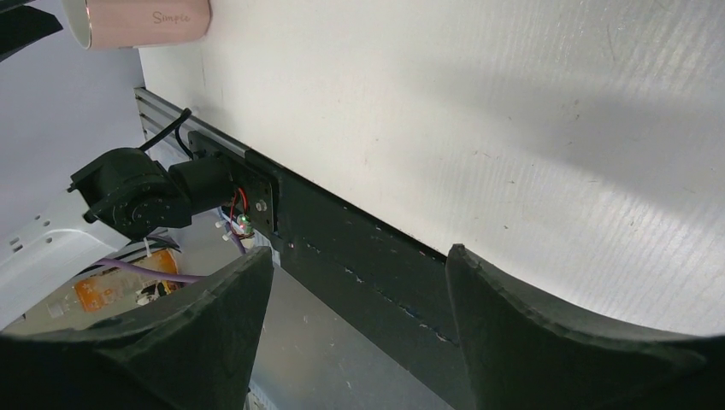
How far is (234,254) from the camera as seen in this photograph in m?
0.532

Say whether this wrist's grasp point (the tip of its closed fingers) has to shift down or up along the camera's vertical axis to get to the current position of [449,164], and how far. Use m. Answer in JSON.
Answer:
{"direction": "up", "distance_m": 0.046}

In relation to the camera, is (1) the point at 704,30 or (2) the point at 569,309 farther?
(1) the point at 704,30

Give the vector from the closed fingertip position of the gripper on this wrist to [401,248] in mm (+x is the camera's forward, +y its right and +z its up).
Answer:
(146, 32, -14)

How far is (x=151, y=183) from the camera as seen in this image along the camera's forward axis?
372 mm

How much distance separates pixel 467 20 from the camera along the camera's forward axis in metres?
0.200

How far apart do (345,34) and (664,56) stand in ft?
0.615

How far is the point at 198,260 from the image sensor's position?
66.3 centimetres

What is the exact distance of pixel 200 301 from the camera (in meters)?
0.088

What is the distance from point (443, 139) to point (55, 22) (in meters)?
0.327

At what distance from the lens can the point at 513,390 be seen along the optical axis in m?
0.086

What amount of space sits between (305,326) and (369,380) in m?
0.109

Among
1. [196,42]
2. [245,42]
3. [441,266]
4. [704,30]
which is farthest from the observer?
[196,42]

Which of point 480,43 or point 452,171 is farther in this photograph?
point 452,171

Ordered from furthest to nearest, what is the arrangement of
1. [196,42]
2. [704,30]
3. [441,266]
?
[196,42] > [441,266] > [704,30]

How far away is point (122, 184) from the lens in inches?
14.24

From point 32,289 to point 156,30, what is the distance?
27.4 centimetres

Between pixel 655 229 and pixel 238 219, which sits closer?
pixel 655 229

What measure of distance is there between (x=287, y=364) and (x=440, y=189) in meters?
0.403

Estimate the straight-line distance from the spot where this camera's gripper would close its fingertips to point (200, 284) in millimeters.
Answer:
65

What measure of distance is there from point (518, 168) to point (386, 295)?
0.168 meters

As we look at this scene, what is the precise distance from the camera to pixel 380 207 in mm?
293

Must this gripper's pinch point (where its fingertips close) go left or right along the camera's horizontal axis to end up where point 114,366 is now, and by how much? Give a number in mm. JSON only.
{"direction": "left", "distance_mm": 36}

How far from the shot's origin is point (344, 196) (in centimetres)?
32.0

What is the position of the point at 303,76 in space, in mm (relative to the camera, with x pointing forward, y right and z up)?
(310, -50, 111)

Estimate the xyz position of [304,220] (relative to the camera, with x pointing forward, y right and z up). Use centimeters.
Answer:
(37.7, -5.9, -1.3)

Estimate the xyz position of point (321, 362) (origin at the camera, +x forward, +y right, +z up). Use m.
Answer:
(0.455, -0.052, -0.191)
